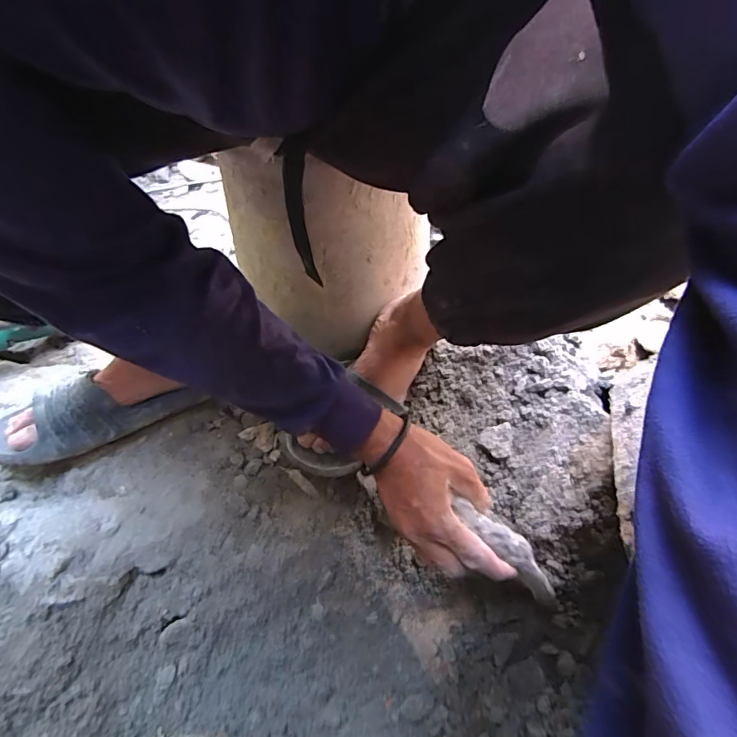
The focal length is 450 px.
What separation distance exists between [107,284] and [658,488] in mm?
322

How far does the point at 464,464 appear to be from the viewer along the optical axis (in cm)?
40.5

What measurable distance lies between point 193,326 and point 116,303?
51 mm

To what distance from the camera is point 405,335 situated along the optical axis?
0.515 m

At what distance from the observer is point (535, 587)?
39.9cm

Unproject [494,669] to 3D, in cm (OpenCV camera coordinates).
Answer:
(12.3, 29.5, 44.3)

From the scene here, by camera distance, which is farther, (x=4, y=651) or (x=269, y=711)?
(x=269, y=711)

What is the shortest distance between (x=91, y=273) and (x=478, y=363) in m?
0.418

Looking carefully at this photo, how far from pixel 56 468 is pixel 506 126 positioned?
0.572 m

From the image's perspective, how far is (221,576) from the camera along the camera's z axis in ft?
1.653

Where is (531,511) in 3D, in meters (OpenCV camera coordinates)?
(0.164, 0.143, 0.452)

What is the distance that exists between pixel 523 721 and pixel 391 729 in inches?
5.42

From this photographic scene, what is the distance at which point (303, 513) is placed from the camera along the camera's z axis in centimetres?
52.0

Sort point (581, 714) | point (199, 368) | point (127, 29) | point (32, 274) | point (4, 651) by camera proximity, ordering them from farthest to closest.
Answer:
point (4, 651) > point (581, 714) > point (199, 368) > point (32, 274) > point (127, 29)

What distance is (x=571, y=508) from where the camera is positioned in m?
0.421

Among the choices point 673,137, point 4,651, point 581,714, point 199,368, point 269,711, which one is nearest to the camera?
point 673,137

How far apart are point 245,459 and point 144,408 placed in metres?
0.137

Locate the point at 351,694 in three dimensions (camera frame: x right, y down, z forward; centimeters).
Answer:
(-1.9, 36.1, 49.9)

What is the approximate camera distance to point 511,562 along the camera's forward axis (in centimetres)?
39.1

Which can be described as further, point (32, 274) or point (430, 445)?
point (430, 445)

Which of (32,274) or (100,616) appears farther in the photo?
(100,616)

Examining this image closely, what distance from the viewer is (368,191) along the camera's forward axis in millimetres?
495

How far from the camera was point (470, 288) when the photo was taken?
280 mm
